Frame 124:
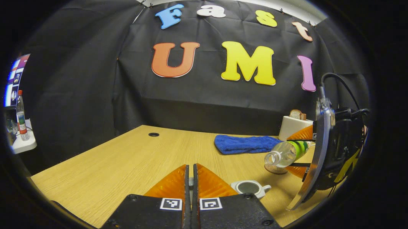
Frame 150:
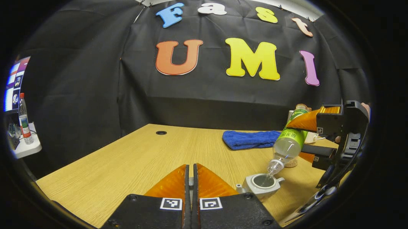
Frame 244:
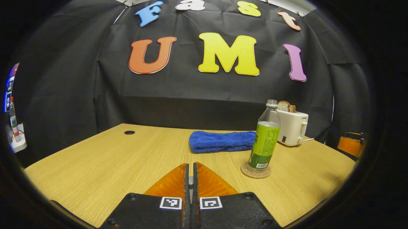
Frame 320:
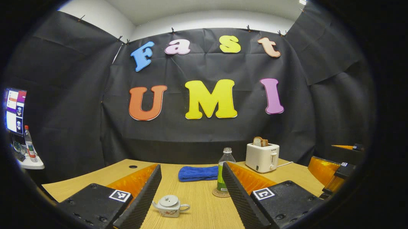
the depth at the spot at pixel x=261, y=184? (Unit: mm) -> I'd say 85 mm.
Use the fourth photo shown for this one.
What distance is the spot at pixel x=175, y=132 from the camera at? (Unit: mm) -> Around 762 mm.
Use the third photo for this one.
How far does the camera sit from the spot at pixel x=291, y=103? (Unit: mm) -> That's 631 mm.
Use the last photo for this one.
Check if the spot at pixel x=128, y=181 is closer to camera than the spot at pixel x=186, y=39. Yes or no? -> yes
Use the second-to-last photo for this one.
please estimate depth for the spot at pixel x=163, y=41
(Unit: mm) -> 604 mm, roughly.
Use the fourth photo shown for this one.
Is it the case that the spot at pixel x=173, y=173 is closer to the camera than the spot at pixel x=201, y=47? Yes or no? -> yes
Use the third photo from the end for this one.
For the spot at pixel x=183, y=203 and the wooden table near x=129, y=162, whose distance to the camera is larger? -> That would be the wooden table near x=129, y=162.
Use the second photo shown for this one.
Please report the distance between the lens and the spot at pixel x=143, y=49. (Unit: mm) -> I'd say 657 mm.
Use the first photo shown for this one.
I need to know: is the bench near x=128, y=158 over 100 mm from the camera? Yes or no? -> yes
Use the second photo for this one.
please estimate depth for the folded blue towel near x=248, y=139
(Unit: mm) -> Somewhere near 446 mm.
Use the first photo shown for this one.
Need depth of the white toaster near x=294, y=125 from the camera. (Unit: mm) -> Somewhere near 489 mm.
